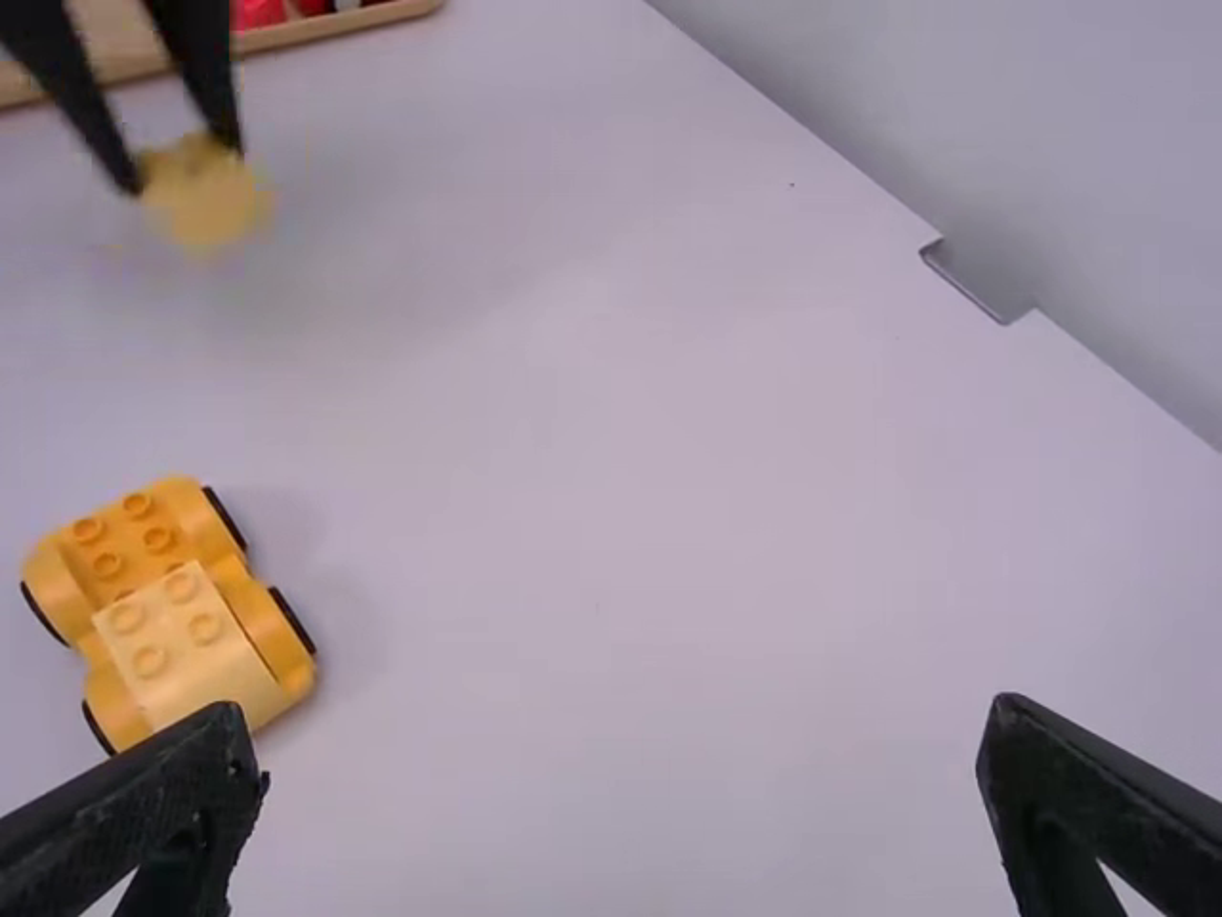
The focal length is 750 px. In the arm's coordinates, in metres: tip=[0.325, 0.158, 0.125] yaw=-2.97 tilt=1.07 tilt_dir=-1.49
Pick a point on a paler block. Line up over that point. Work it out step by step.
Paler block: pixel (189, 660)
Spot straight below the gripper: (544, 884)
Gap right in the picture ≈ -0.104 m
Gap up in the picture ≈ 0.050 m
Picture right, in the arm's axes = (cos(yaw), sin(yaw)) = (cos(-2.97), sin(-2.97)) = (-0.985, -0.171)
Picture up, in the arm's axes = (-sin(yaw), cos(yaw)) = (0.171, -0.985)
Move = gap right × picture right + gap up × picture up = -0.104 × (-0.985, -0.171) + 0.050 × (0.171, -0.985) = (0.111, -0.031) m
Target = tip + move = (0.325, 0.158) + (0.111, -0.031) = (0.436, 0.127) m
Distance to move = √(0.111² + (-0.031)²) = 0.115 m
Lined up before the move (within 0.02 m)? 0.115 ≥ 0.02, so no
